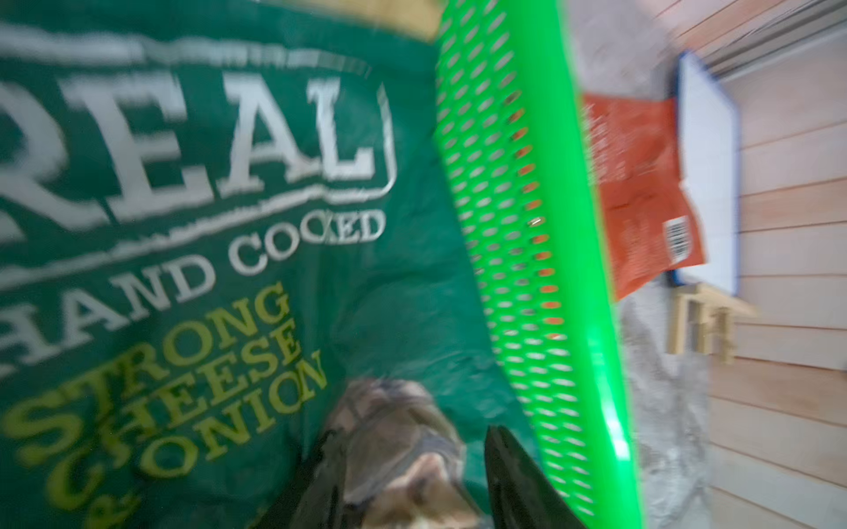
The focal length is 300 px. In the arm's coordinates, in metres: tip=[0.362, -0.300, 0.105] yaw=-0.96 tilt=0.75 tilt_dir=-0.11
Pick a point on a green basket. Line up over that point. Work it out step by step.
Green basket: pixel (510, 136)
Going straight down, the gripper lands at: (373, 404)
Gap right in the picture ~ 0.044 m
Gap up in the picture ~ 0.103 m
Picture right, in the arm's axes = (cos(yaw), sin(yaw)) = (cos(-0.96), sin(-0.96)) = (0.574, -0.819)
Picture up, in the arm's axes = (-sin(yaw), cos(yaw)) = (0.819, 0.574)
Move = gap right * picture right + gap up * picture up = 0.044 * (0.574, -0.819) + 0.103 * (0.819, 0.574) = (0.110, 0.023) m
New position = tip + move = (0.362, -0.300) + (0.110, 0.023) = (0.472, -0.277) m
Distance to move = sqrt(0.110**2 + 0.023**2) = 0.112 m
Lined up before the move (within 0.02 m)? 0.112 >= 0.02, so no
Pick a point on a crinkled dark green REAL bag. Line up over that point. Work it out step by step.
Crinkled dark green REAL bag: pixel (236, 274)
Going straight down, the gripper lands at: (373, 404)
Gap right in the picture ~ -0.051 m
Gap up in the picture ~ 0.049 m
Picture right, in the arm's axes = (cos(yaw), sin(yaw)) = (cos(-0.96), sin(-0.96)) = (0.574, -0.819)
Picture up, in the arm's axes = (-sin(yaw), cos(yaw)) = (0.819, 0.574)
Move = gap right * picture right + gap up * picture up = -0.051 * (0.574, -0.819) + 0.049 * (0.819, 0.574) = (0.011, 0.070) m
New position = tip + move = (0.362, -0.300) + (0.011, 0.070) = (0.373, -0.230) m
Distance to move = sqrt(0.011**2 + 0.070**2) = 0.071 m
Lined up before the move (within 0.02 m)? 0.071 >= 0.02, so no
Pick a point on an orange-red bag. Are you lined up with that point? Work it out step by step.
Orange-red bag: pixel (648, 214)
Going straight down, the gripper lands at: (373, 404)
Gap right in the picture ~ 0.311 m
Gap up in the picture ~ 0.118 m
Picture right, in the arm's axes = (cos(yaw), sin(yaw)) = (cos(-0.96), sin(-0.96)) = (0.574, -0.819)
Picture up, in the arm's axes = (-sin(yaw), cos(yaw)) = (0.819, 0.574)
Move = gap right * picture right + gap up * picture up = 0.311 * (0.574, -0.819) + 0.118 * (0.819, 0.574) = (0.275, -0.187) m
New position = tip + move = (0.362, -0.300) + (0.275, -0.187) = (0.637, -0.487) m
Distance to move = sqrt(0.275**2 + (-0.187)**2) = 0.333 m
Lined up (within 0.02 m)? 0.333 >= 0.02, so no
